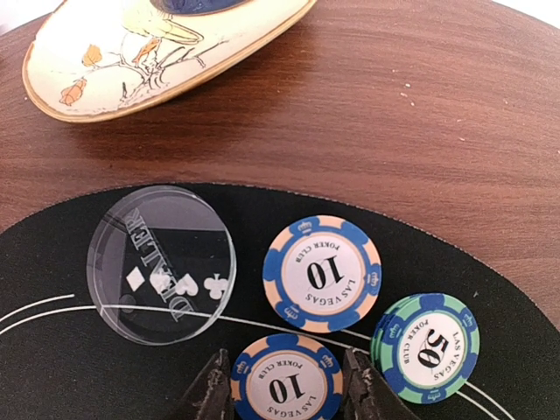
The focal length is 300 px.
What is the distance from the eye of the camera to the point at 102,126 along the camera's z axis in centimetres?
13.5

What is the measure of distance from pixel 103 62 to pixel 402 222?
0.182 meters

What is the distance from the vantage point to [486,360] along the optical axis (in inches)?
3.57

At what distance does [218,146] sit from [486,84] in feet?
0.534

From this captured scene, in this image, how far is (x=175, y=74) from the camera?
0.417 feet

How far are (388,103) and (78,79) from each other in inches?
6.85

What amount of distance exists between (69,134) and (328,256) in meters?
0.152

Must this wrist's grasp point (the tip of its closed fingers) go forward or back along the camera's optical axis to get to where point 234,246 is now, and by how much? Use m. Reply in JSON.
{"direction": "forward", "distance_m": 0.017}

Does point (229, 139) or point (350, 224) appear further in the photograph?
point (229, 139)

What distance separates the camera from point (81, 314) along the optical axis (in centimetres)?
9.9

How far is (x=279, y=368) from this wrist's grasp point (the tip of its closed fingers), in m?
0.004

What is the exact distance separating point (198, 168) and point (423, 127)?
0.108 meters

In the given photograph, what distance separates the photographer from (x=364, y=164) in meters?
0.124

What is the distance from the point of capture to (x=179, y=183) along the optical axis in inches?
4.67

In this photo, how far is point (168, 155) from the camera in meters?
0.127

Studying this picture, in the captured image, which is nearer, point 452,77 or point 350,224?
point 350,224

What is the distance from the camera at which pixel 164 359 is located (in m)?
0.095

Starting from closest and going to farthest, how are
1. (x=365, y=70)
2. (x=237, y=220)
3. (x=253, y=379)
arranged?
(x=253, y=379), (x=237, y=220), (x=365, y=70)

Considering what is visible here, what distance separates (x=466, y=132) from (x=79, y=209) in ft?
0.638

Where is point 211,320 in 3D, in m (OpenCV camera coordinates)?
(-0.026, 0.039, 0.097)

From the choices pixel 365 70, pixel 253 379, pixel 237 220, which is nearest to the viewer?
pixel 253 379

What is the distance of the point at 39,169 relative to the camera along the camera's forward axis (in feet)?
0.418

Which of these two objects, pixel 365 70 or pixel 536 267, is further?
pixel 365 70

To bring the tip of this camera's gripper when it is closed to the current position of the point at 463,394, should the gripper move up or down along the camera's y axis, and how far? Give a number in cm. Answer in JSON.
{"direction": "down", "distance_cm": 1.9}

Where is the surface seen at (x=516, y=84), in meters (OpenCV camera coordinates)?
(0.157, -0.083, 0.146)

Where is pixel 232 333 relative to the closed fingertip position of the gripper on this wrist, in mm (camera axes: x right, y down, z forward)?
(-20, -10, 6)

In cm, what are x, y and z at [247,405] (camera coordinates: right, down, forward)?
(-1.3, 6.7, 8.5)
